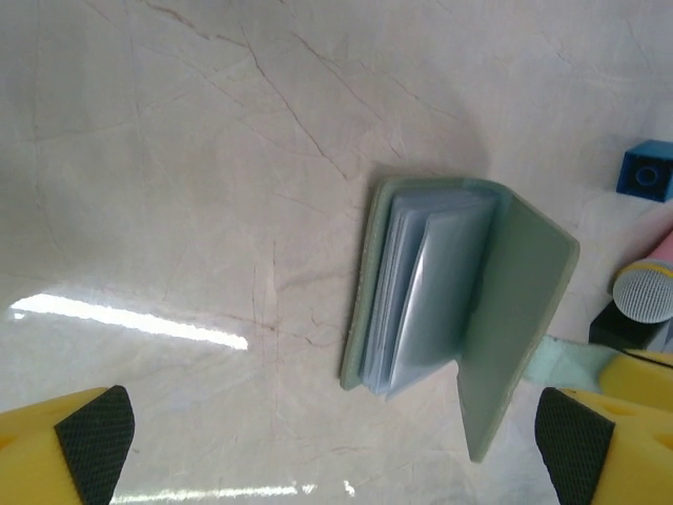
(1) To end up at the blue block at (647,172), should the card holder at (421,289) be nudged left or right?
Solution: Right.
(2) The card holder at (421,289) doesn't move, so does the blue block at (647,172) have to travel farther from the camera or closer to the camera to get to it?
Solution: Closer.
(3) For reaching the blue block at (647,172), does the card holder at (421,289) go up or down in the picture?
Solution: Up.
